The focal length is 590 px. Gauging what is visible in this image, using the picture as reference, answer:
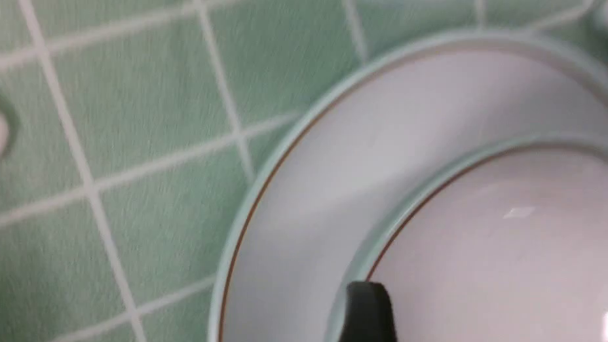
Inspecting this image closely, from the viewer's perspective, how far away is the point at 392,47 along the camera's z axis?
0.182 m

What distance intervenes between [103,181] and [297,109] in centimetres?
5.8

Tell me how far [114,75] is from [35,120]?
0.076 feet

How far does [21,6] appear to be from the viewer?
146 millimetres

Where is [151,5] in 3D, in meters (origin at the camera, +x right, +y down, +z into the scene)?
(-0.040, -0.044, 0.156)

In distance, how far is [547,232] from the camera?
0.205 meters

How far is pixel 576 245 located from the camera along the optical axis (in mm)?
209

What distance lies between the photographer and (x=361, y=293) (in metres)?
0.109

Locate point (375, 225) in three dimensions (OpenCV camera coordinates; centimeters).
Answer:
(2.2, 1.7, 18.4)

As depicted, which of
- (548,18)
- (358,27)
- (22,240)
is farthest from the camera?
(548,18)

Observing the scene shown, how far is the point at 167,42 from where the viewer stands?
15.9 cm

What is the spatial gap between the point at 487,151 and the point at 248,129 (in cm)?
8.0

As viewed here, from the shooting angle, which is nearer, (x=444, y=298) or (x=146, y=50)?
(x=146, y=50)

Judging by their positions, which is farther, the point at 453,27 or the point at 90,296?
the point at 453,27

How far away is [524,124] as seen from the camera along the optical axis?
7.86 inches

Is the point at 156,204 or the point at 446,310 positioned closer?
the point at 156,204

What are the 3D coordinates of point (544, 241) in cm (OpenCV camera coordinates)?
(8.2, 2.4, 20.5)

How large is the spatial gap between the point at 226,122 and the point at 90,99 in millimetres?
37

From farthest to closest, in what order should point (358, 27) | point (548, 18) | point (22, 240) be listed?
point (548, 18), point (358, 27), point (22, 240)

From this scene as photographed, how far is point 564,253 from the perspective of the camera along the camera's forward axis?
20.8 cm

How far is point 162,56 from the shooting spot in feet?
0.524

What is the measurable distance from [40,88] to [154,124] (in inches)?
1.17
